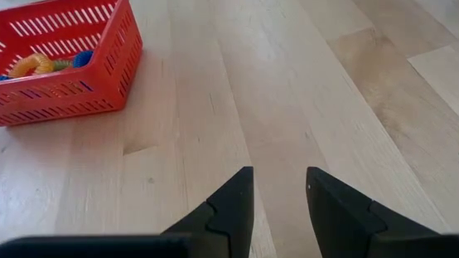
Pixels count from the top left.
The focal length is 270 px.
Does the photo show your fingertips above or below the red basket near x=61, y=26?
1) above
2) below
2) below
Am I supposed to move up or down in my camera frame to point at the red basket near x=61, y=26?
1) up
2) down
1) up
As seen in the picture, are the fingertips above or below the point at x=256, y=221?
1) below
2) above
2) above
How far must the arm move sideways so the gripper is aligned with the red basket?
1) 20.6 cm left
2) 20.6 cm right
1) 20.6 cm left
